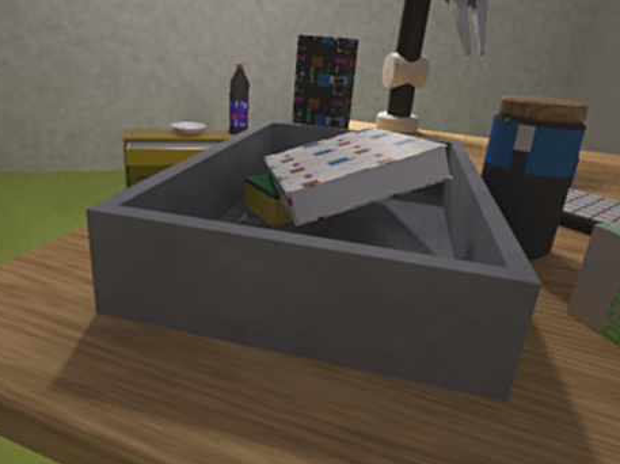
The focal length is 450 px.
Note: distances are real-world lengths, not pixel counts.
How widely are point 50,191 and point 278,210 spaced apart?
2.320 m

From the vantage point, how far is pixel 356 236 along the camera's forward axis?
0.448 metres

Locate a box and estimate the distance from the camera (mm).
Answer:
[324, 80], 613 mm

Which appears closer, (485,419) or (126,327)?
(485,419)

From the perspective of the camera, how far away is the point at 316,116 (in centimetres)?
63.5

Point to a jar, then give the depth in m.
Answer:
(533, 164), 0.396 m

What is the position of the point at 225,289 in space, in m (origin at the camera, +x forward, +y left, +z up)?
(0.271, 0.051, -0.035)

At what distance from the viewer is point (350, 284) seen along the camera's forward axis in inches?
9.95

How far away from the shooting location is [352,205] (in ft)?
1.201

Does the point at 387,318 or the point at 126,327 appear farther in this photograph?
the point at 126,327

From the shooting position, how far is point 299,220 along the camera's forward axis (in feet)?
1.185

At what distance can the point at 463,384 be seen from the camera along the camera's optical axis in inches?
10.31

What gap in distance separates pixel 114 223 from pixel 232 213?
8.30 inches

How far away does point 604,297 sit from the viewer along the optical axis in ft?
1.067

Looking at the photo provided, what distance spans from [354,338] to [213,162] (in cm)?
23.4

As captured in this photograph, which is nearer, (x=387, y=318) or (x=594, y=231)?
(x=387, y=318)

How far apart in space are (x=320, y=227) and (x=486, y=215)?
0.182 meters

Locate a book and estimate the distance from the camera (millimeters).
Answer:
(354, 171), 359 millimeters

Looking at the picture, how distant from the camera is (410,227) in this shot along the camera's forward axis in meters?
0.483

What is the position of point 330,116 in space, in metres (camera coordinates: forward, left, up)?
(0.629, -0.029, 0.165)
